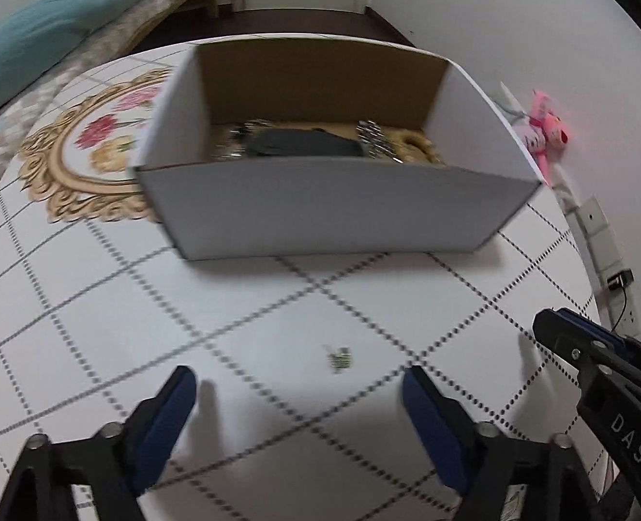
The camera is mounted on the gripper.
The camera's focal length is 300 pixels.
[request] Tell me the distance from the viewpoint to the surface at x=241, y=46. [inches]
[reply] Approximately 6 in.
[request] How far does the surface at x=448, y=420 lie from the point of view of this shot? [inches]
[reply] Approximately 3 in.
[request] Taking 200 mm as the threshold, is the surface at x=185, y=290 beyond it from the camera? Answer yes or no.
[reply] No.
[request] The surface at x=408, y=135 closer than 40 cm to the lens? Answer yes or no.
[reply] Yes.
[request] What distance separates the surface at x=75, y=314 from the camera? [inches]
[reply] Approximately 5 in.
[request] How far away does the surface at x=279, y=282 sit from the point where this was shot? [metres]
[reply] Approximately 0.15 m.
